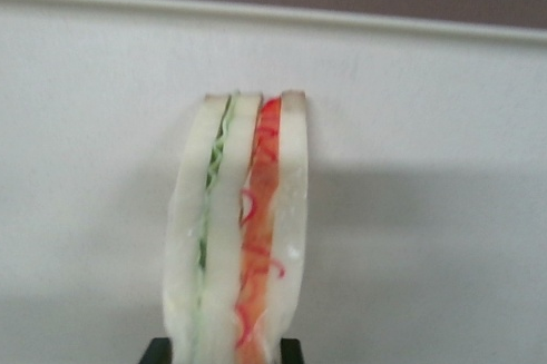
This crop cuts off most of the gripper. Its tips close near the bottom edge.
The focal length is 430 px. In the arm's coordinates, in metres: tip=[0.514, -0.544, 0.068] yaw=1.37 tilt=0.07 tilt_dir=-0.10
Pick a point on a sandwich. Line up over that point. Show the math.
Sandwich: at (235, 272)
Spot straight below the gripper: (227, 360)
Error right in the picture ≈ 0.004 m
Error up in the picture ≈ 0.040 m
Picture right, in the arm's axes = (cos(yaw), sin(yaw)) = (cos(1.37), sin(1.37)) = (0.199, 0.980)
Picture up, in the arm's axes = (-sin(yaw), cos(yaw)) = (-0.980, 0.199)
Move = error right × picture right + error up × picture up = 0.004 × (0.199, 0.980) + 0.040 × (-0.980, 0.199) = (-0.038, 0.012) m
Target = tip + move = (0.514, -0.544) + (-0.038, 0.012) = (0.476, -0.532) m
Length of the move = √((-0.038)² + 0.012²) = 0.040 m
Lined up before the move (within 0.02 m)? 0.040 ≥ 0.02, so no
